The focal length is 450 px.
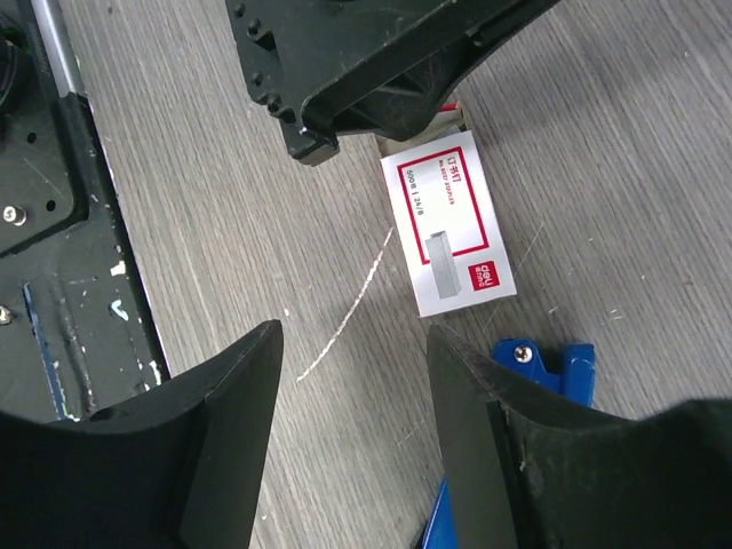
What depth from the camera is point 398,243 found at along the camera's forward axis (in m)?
0.195

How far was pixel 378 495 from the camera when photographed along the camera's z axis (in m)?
0.190

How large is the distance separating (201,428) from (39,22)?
0.287m

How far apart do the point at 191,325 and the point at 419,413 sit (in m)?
0.115

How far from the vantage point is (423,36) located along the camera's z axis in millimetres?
84

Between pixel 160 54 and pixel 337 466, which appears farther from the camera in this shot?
pixel 160 54

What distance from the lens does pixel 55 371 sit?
0.233 metres

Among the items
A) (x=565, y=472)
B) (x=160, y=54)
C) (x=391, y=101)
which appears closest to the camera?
(x=565, y=472)

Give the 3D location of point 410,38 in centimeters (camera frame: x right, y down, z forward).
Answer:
(0.9, -4.5, 8.3)

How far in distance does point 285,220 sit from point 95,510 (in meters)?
0.166

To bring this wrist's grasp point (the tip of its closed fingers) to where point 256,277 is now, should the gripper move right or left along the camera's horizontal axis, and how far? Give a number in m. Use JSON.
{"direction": "left", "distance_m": 0.046}

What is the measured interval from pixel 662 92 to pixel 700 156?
0.029m

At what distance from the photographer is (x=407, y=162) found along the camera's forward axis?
184 millimetres

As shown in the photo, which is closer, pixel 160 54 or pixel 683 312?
pixel 683 312

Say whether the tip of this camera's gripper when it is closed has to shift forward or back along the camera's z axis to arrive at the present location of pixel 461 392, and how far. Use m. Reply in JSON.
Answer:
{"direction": "back", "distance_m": 0.050}

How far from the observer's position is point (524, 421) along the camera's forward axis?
66 mm

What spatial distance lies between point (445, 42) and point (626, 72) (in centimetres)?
13.1

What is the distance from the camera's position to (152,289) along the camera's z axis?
224 millimetres

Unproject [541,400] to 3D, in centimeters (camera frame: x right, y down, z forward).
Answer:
(3.3, 2.2, 8.2)

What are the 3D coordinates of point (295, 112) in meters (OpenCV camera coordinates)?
(-0.014, -0.036, 0.095)

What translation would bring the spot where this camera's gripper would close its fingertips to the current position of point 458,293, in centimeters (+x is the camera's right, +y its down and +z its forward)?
(4.1, -1.2, 2.7)

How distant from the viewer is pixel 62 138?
0.768ft

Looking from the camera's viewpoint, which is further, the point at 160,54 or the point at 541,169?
the point at 160,54

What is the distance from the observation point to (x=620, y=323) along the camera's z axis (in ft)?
0.565

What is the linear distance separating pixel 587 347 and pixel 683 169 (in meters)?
0.083

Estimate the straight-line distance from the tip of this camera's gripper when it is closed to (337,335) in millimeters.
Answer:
51

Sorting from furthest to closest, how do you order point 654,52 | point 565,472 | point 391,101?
point 654,52 → point 391,101 → point 565,472
